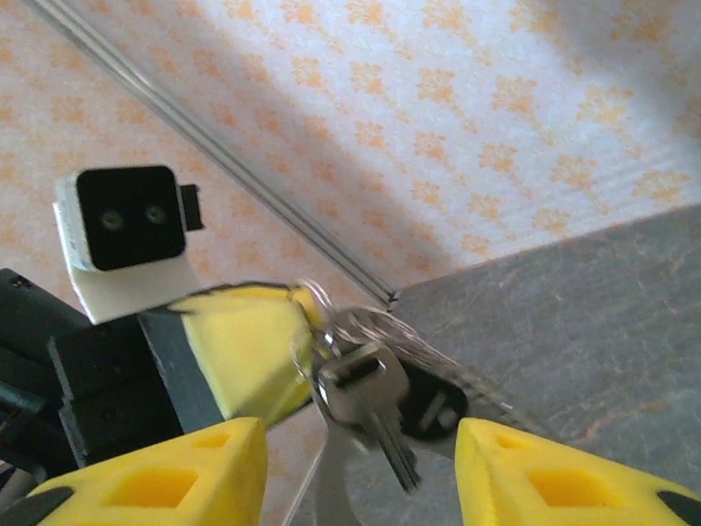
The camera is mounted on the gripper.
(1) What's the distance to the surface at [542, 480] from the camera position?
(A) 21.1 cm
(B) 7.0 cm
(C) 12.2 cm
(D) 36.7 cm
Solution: B
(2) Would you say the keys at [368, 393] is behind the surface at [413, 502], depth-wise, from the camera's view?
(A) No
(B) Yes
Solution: A
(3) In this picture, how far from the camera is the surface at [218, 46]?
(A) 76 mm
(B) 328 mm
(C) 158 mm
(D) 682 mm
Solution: D
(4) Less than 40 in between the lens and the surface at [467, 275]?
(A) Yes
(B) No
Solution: A
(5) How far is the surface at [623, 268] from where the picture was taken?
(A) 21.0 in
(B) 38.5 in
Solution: A
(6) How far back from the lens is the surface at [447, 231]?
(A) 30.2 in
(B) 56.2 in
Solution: A
